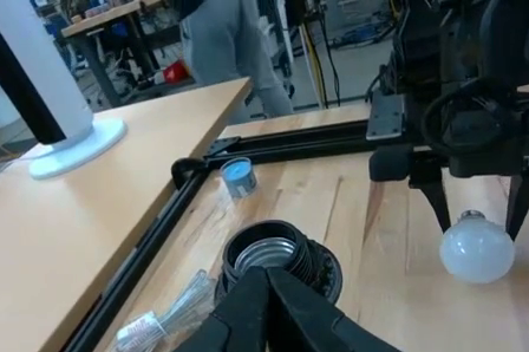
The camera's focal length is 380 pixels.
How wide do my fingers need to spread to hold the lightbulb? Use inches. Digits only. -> 2.2
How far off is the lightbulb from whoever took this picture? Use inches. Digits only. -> 12.5
